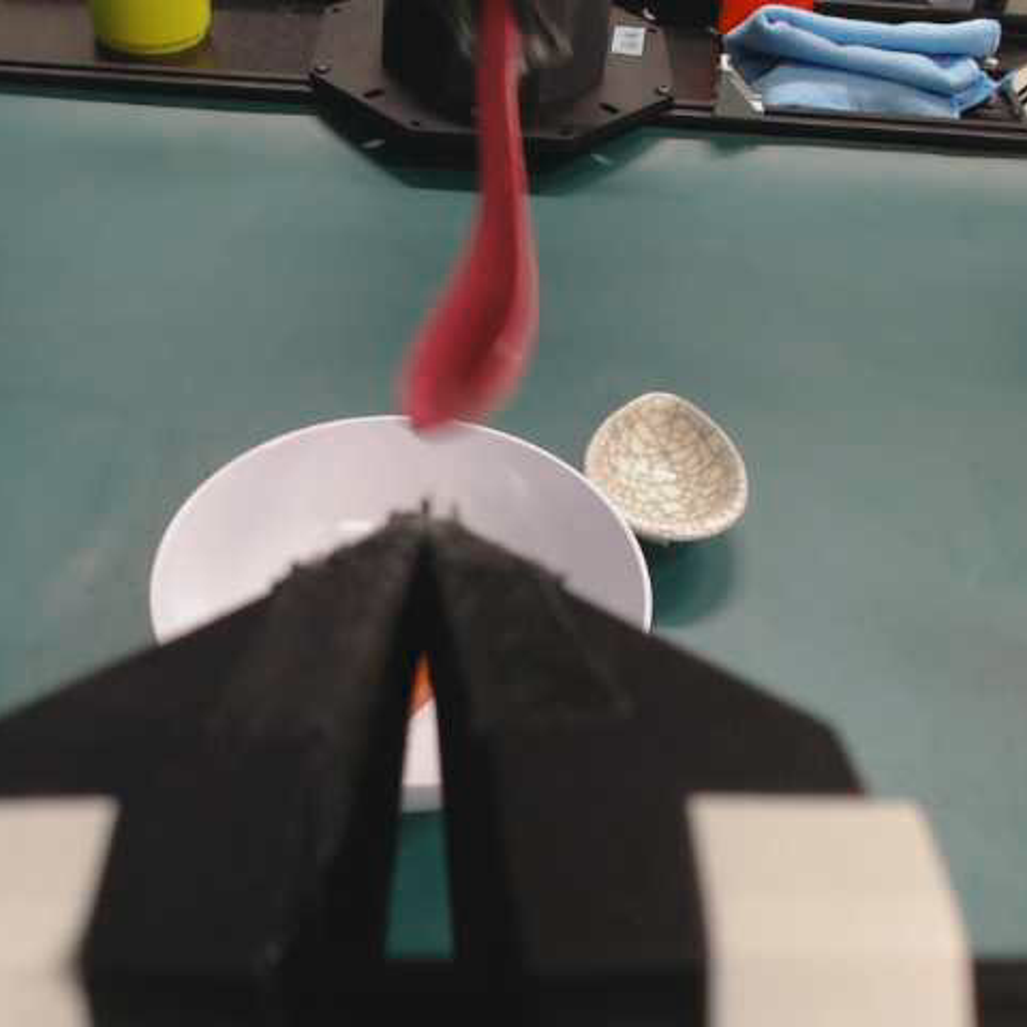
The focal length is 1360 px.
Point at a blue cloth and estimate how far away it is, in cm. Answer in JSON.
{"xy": [801, 58], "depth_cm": 93.1}
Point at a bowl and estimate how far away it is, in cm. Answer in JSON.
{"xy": [657, 458], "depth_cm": 57.4}
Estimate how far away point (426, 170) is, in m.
0.793
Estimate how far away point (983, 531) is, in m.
0.568
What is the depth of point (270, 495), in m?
0.511
